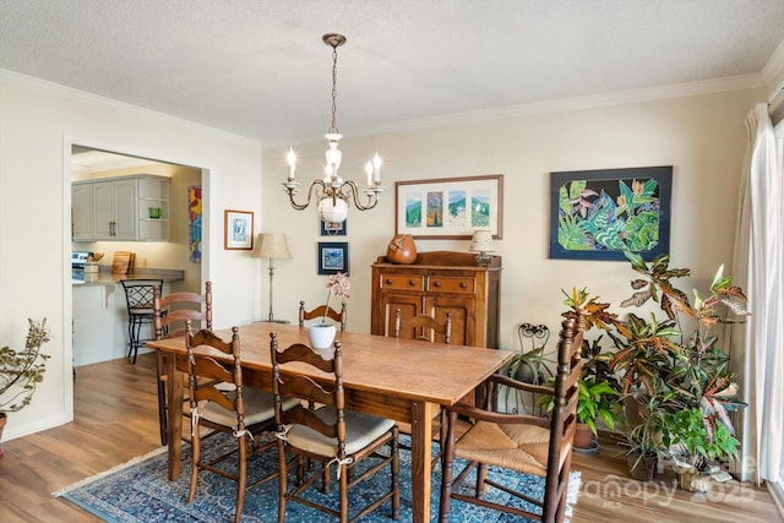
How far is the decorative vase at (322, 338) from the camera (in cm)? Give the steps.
Opposite edges: (307, 334), (336, 334)
Actual span ≈ 15.7 cm
Apparent span = 336 − 307 = 29 px
Focal length ≈ 460 px
Depth = focal length × actual span ÷ apparent span = 460 × 15.7 ÷ 29 = 249.0 cm
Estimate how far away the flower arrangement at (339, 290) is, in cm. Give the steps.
Opposite edges: (333, 275), (326, 322)
Actual span ≈ 25.9 cm
Apparent span = √((333 − 326)² + (322 − 275)²) = 48 px
Depth = focal length × actual span ÷ apparent span = 460 × 25.9 ÷ 48 = 248.2 cm
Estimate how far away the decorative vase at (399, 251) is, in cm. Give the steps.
Opposite edges: (386, 253), (417, 253)
Actual span ≈ 26.3 cm
Apparent span = 417 − 386 = 31 px
Depth = focal length × actual span ÷ apparent span = 460 × 26.3 ÷ 31 = 390.3 cm
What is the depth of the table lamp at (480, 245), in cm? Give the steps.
Opposite edges: (486, 229), (478, 265)
Actual span ≈ 27.6 cm
Apparent span = √((486 − 478)² + (265 − 229)²) = 37 px
Depth = focal length × actual span ÷ apparent span = 460 × 27.6 ÷ 37 = 343.1 cm
